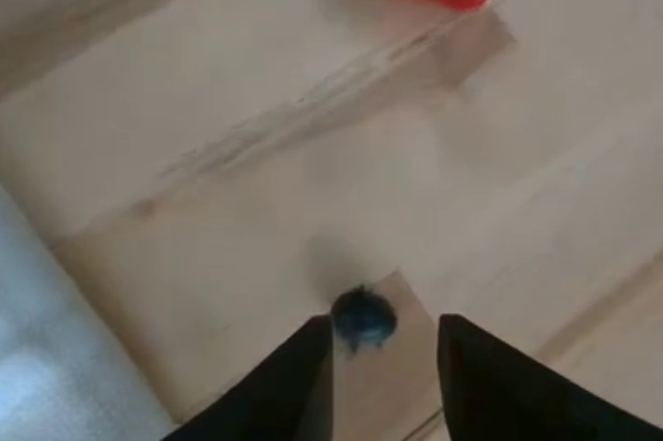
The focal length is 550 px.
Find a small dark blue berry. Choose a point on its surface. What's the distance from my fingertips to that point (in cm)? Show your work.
Where the fingertips would meet: pixel (394, 336), depth ≈ 10.9 cm
Small dark blue berry: pixel (365, 319), depth ≈ 12.7 cm
Forward = object depth - fingertip depth = 12.7 - 10.9 = 1.8 cm
Right of the fingertips ≈ -0.5 cm
Down from the fingertips ≈ -0.1 cm
Total distance = sqrt(forward^2 + right^2 + down^2) = sqrt(1.8^2 + (-0.5)^2 + (-0.1)^2) = 1.9 cm
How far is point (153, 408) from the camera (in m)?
0.12
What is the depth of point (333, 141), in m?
0.14
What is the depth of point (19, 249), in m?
0.11
